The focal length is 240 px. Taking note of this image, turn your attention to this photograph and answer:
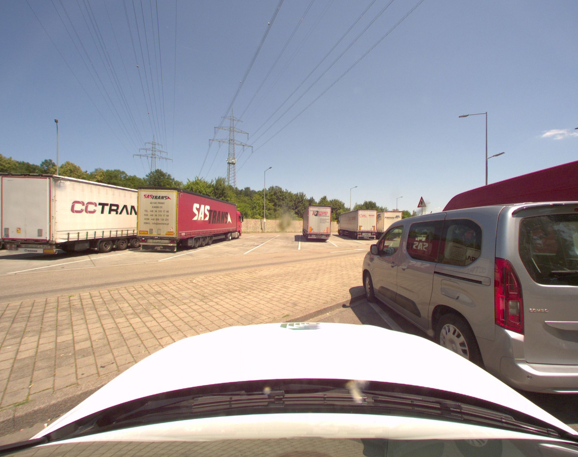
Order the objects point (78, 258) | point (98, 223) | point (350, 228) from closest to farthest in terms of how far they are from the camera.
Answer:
point (78, 258) → point (98, 223) → point (350, 228)

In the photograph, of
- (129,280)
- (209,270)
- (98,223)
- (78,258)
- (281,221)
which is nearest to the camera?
(129,280)

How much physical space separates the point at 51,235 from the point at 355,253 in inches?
617

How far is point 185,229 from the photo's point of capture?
1608cm

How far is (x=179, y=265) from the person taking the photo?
1072 cm

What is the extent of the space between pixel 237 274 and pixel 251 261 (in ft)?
13.6

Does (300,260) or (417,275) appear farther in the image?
(300,260)

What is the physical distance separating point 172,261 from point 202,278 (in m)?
6.70

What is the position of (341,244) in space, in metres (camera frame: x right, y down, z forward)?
(5.38, 1.59, 24.63)

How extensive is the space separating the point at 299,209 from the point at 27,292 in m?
54.1

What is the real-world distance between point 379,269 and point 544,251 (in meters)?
2.56

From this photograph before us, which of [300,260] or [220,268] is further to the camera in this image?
[300,260]

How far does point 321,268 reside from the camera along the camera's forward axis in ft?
28.3

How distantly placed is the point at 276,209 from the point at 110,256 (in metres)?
43.1

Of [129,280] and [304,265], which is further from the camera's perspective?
[304,265]

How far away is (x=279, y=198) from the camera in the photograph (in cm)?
5798

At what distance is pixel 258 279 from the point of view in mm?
6753

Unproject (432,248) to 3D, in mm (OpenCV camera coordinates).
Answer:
(1717, 240, 2868)

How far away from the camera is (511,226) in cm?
205

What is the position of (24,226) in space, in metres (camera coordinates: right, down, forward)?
(-12.42, -0.07, 11.90)

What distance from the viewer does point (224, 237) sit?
80.0 ft

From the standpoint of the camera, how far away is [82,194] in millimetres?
13305

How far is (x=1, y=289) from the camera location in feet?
21.6
